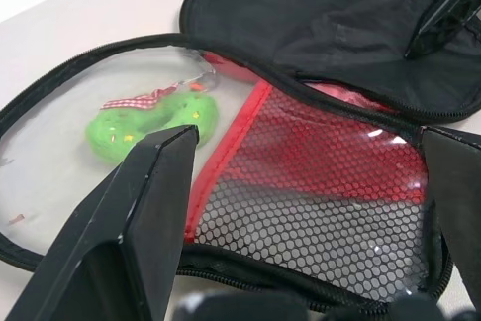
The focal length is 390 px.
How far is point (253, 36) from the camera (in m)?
0.304
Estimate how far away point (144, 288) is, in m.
0.065
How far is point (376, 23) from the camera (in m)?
0.302
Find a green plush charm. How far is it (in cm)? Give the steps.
Pixel: (123, 122)
Edge pixels: (86, 138), (217, 110)
Span in the image = √((217 - 86)² + (138 - 110)²) = 134 px
Physical span ≈ 8.0 cm
Depth = focal length × physical span / span in the image = 390 × 8.0 / 134 = 23.3 cm
